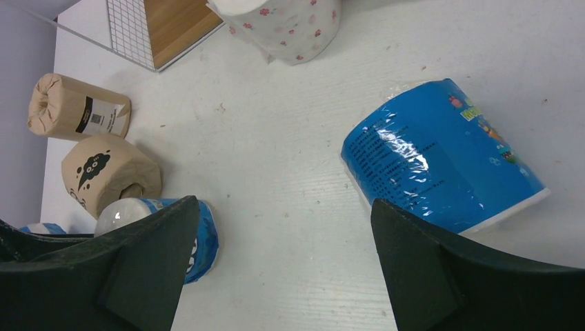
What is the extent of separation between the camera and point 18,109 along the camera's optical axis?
677 mm

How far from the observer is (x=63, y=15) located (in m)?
0.724

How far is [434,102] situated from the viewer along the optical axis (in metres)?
0.203

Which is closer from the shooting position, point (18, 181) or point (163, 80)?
point (163, 80)

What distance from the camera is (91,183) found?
39.9 cm

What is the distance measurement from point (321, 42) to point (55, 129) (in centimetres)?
41.7

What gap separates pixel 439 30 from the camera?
0.303 m

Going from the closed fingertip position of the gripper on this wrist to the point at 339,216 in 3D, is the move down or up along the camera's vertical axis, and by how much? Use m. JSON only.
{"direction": "down", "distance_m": 0.038}

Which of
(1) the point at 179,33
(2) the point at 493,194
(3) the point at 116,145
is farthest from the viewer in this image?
(1) the point at 179,33

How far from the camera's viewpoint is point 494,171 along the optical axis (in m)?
0.183

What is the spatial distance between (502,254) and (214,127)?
40.1cm

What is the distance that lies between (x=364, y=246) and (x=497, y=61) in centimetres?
21.8

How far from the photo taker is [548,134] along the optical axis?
25.0 cm

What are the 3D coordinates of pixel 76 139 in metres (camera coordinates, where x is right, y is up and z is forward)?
(-0.355, 0.042, 0.491)

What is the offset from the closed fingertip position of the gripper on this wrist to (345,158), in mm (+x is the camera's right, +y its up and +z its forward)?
(48, 24, 97)

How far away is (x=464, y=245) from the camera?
86mm

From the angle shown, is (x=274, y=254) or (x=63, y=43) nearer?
(x=274, y=254)

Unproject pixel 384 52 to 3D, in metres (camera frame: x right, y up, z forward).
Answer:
(0.104, 0.125, 0.329)

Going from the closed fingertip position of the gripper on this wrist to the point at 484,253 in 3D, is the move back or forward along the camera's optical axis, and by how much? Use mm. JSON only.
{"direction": "back", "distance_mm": 70}

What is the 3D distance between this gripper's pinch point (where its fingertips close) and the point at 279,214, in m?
0.220

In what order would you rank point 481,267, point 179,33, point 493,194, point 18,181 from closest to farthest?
point 481,267
point 493,194
point 179,33
point 18,181

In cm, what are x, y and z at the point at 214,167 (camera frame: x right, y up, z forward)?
(-10.8, -0.4, 42.7)

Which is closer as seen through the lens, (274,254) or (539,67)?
(539,67)

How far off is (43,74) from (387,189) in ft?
2.914

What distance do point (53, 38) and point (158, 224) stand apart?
932 millimetres

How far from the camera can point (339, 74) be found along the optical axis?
0.352m

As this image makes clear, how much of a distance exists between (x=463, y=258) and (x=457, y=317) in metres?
0.015
